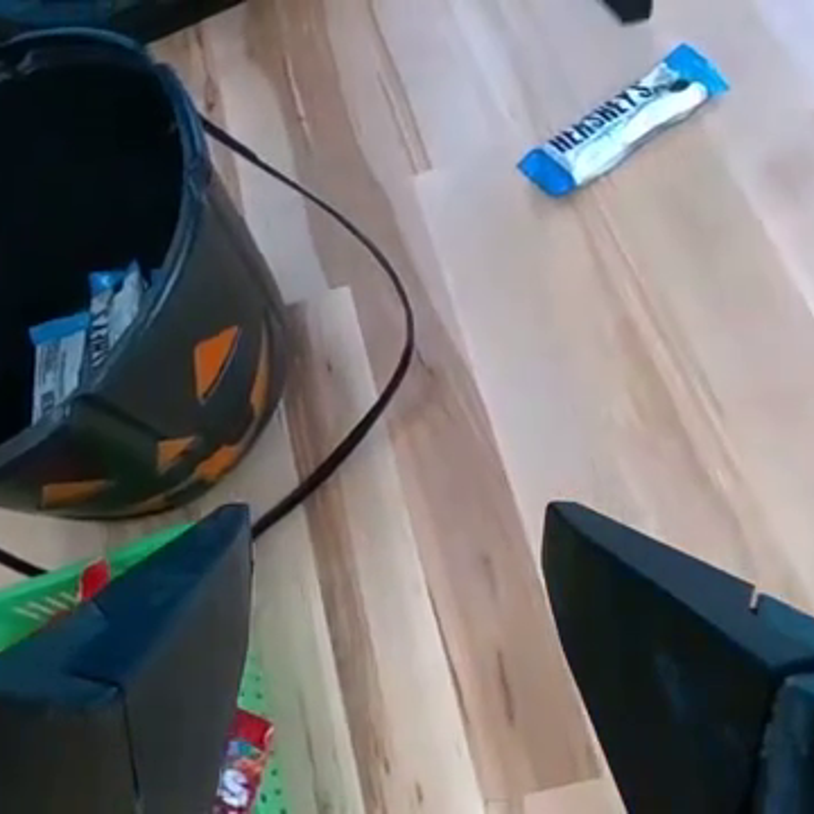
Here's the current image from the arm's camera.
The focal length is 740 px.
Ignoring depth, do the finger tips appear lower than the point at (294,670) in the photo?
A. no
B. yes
A
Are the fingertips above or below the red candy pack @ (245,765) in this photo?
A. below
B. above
B
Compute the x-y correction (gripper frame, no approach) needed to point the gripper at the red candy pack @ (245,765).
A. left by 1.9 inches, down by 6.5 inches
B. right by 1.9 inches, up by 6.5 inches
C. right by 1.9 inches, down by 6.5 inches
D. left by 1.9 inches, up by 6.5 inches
A
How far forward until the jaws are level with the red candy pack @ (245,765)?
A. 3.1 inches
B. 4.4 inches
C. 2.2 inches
B
